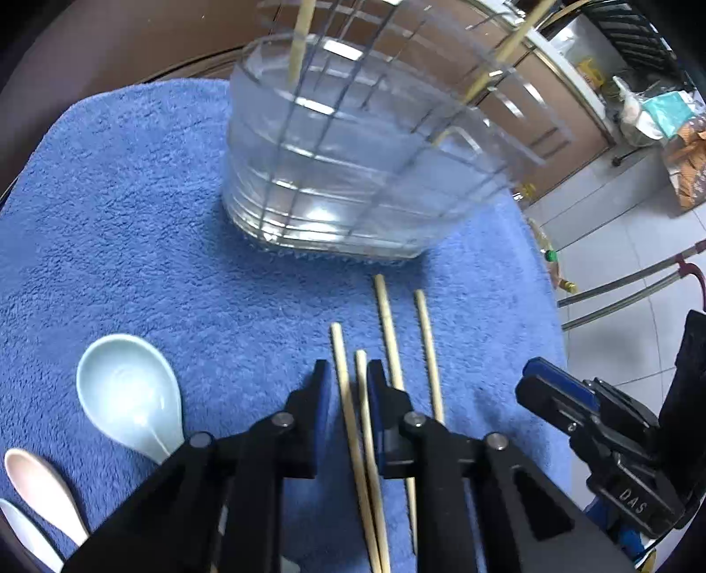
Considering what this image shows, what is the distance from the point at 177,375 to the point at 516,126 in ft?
3.53

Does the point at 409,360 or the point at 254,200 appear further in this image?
the point at 409,360

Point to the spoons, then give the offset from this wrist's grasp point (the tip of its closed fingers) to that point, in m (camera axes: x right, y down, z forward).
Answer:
[128, 392], offset (-0.096, 0.007, -0.047)

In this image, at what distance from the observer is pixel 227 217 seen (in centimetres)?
14.9

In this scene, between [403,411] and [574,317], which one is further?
[574,317]

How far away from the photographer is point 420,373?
170 mm

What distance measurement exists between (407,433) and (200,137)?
227 mm

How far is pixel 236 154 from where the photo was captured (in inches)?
3.70

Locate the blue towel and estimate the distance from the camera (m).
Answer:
(133, 212), 0.122 m

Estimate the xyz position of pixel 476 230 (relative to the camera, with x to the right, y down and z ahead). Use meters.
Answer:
(0.132, -0.069, 0.254)

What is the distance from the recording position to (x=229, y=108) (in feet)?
0.58

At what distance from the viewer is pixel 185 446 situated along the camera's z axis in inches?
2.51

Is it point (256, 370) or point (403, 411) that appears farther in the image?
point (256, 370)

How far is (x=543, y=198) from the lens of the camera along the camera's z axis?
840mm

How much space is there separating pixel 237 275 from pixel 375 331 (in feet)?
0.29

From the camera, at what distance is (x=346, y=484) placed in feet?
0.41

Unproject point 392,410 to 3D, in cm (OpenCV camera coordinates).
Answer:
(1.6, 4.1, 9.2)

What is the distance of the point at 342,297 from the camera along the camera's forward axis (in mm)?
164

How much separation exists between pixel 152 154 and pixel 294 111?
150 mm
